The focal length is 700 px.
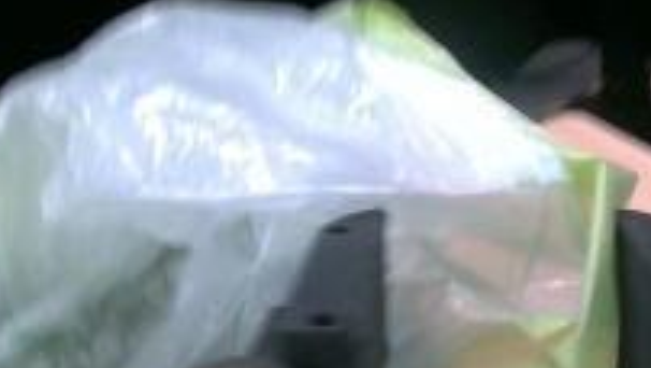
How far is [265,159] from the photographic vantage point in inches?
6.04

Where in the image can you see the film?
(465, 321)

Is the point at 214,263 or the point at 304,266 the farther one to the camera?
the point at 214,263

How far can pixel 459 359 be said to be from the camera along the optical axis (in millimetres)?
121

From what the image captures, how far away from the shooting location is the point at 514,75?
1.77 m

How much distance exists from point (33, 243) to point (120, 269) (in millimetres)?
29

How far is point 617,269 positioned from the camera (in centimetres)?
10.1

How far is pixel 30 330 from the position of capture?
143 mm

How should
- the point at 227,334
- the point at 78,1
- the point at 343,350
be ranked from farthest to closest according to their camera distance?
the point at 78,1 → the point at 227,334 → the point at 343,350

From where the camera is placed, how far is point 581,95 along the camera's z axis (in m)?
1.82

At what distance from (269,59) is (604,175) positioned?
9.6 cm

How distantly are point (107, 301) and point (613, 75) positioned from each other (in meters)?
1.72

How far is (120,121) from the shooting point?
0.17 m

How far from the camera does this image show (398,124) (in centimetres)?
15.8

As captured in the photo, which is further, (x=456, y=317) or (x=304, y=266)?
(x=456, y=317)

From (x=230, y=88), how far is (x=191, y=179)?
0.04 metres

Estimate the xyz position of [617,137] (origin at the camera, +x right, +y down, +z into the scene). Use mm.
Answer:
(261, -43, 598)

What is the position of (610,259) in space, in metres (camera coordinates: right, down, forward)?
(0.045, 0.012, 0.104)
